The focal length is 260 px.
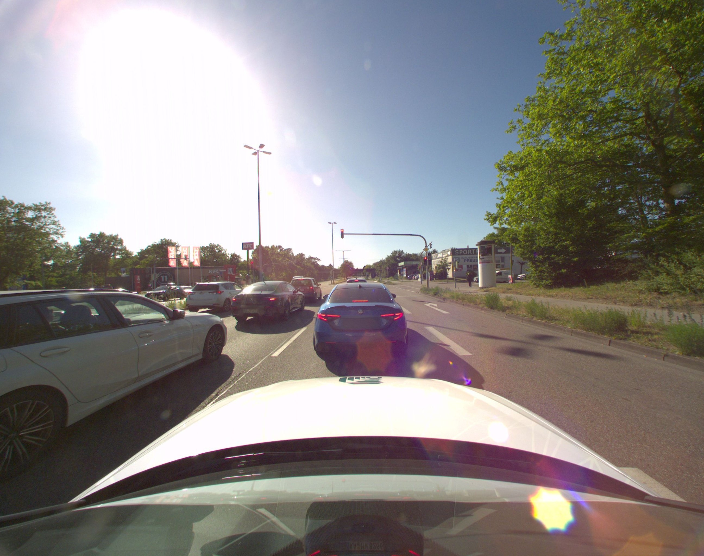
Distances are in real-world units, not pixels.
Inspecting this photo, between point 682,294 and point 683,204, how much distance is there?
473 cm

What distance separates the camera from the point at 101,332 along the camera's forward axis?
2.87 metres

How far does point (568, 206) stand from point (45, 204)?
3747 cm

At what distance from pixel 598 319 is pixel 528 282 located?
526 inches

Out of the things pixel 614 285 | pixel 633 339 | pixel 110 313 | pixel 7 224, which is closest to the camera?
pixel 110 313

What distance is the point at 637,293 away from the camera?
10190 mm

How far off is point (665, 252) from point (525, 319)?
21.2ft

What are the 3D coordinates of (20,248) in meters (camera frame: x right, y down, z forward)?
(-27.00, -2.21, 21.16)

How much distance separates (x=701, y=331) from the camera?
5165 mm

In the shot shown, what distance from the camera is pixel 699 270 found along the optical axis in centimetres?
853

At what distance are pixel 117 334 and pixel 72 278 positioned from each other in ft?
366

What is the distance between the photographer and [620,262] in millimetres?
13103

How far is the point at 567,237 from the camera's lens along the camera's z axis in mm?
12978

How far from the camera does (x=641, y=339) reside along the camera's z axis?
536 cm

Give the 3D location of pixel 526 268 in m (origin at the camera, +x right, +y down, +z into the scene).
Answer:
(10.85, -0.51, 16.81)

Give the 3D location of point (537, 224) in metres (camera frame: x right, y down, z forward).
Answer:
(11.49, -3.27, 16.74)

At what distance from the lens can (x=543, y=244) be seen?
14318mm

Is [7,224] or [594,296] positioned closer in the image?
[594,296]

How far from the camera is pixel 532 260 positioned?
15896 mm

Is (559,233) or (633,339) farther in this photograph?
(559,233)

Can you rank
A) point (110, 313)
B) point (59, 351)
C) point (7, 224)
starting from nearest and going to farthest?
point (59, 351)
point (110, 313)
point (7, 224)

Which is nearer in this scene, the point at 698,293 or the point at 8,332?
the point at 8,332

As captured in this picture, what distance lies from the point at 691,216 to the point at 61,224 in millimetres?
38739
